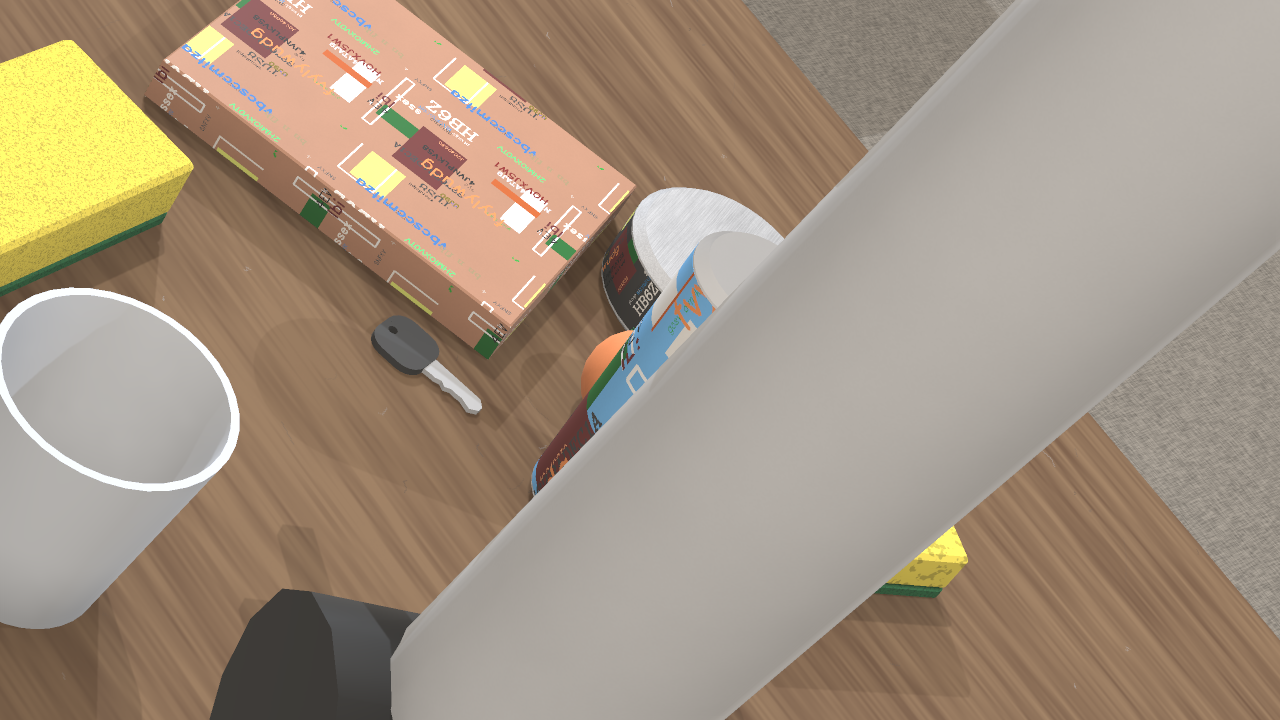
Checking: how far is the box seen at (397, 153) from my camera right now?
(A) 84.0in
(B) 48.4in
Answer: B
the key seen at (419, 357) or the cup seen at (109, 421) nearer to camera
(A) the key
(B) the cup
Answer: B
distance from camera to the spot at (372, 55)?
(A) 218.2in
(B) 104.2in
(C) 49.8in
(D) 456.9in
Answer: C
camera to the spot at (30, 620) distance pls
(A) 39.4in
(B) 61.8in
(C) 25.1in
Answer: A
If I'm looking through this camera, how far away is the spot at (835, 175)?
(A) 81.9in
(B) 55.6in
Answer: B
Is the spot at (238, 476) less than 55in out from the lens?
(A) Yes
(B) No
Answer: A
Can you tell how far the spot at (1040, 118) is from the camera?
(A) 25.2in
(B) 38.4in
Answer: A
